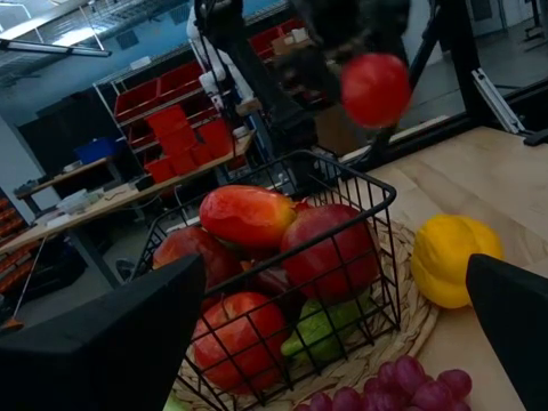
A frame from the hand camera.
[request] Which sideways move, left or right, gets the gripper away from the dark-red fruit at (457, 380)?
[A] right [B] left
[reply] B
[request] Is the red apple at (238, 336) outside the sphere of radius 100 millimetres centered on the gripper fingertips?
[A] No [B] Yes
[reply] B
